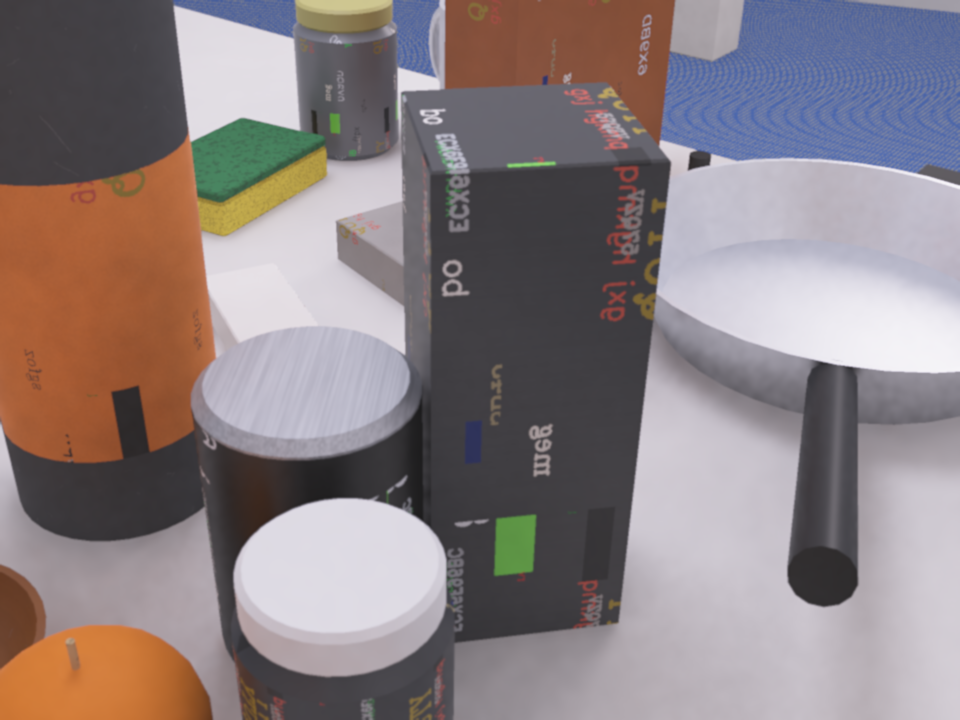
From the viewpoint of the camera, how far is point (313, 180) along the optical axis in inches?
30.20

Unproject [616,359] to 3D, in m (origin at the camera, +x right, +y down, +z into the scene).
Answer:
(0.044, 0.000, 0.371)

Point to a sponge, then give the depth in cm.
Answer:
(252, 171), 71.6 cm

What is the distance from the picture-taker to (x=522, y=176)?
33.1 centimetres

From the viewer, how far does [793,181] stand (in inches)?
27.80

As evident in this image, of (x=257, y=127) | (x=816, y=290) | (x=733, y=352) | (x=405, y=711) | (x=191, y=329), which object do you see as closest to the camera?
(x=405, y=711)

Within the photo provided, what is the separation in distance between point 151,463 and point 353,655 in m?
0.200

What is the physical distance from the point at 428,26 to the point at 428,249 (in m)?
3.071

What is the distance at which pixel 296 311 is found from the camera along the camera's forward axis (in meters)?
0.588

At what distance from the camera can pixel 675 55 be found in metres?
3.094

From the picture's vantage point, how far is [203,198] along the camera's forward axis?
695mm

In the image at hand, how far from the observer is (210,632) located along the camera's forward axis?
1.406ft

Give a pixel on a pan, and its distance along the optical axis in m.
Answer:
(823, 297), 0.646 m

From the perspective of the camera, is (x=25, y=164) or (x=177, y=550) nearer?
(x=25, y=164)

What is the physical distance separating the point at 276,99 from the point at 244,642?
0.671m

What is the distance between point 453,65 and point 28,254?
32.3 cm

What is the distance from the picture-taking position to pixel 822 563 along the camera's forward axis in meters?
0.364

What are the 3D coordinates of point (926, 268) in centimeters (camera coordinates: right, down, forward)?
(26.0, -5.3, 67.8)
